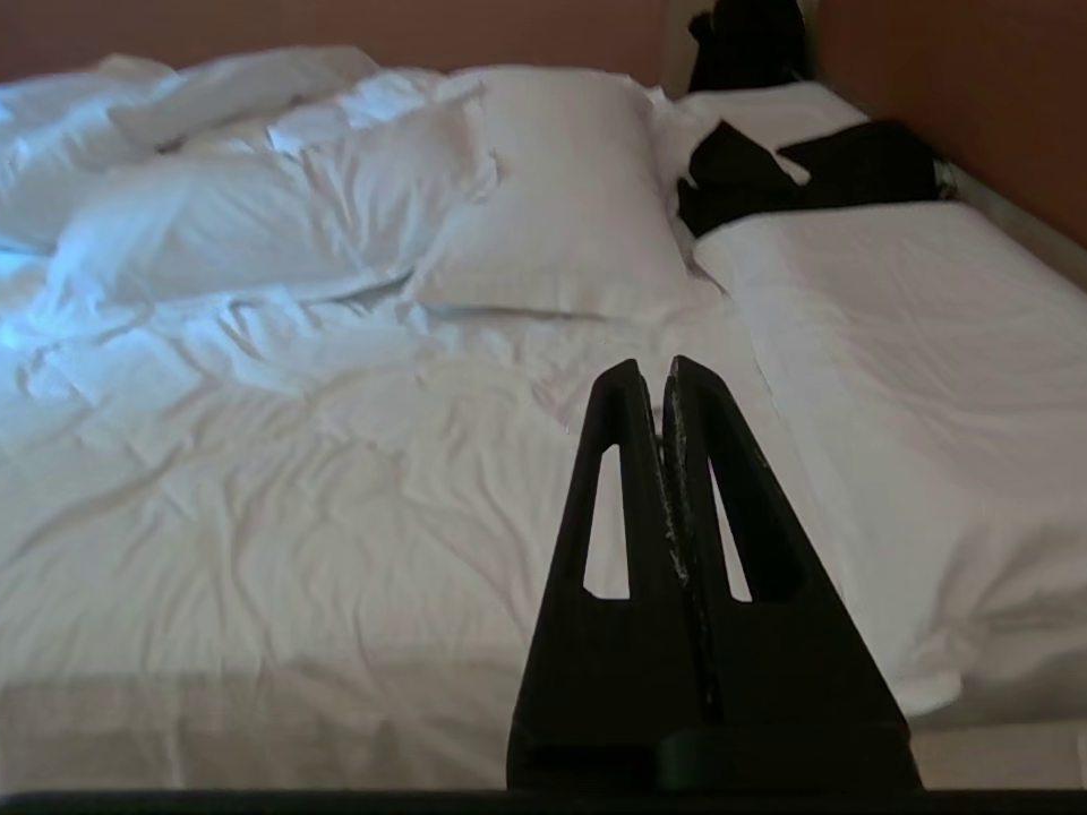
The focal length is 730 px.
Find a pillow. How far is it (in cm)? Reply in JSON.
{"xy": [205, 230], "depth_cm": 116.8}
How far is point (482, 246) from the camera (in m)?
1.096
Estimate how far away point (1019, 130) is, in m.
1.114
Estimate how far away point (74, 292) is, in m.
1.165
